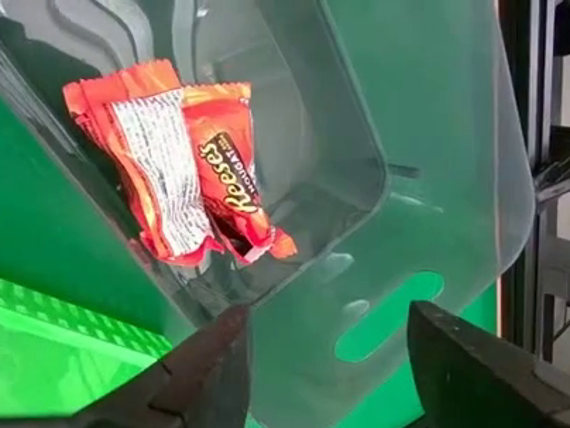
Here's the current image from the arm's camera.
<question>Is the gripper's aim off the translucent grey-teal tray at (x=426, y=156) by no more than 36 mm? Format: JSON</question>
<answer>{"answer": false}</answer>
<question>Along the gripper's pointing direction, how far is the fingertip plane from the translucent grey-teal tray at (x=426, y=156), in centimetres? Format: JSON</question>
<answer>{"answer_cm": 12}</answer>
